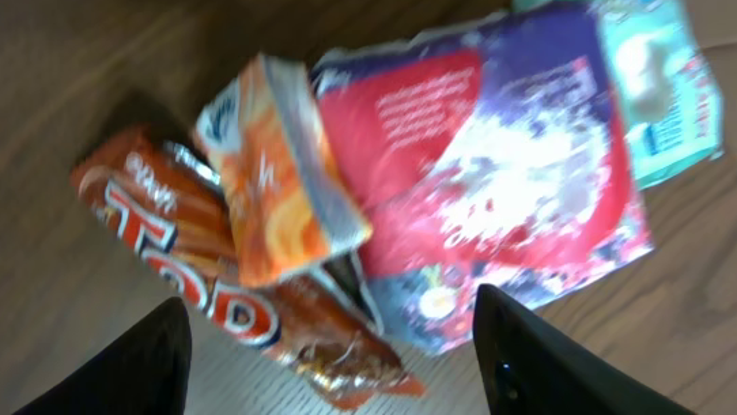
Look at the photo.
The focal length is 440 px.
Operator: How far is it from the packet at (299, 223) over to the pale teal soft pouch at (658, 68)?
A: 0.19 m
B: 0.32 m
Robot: A
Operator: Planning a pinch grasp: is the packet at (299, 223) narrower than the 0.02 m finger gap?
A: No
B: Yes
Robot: A
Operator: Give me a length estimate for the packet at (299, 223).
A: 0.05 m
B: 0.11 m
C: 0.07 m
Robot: C
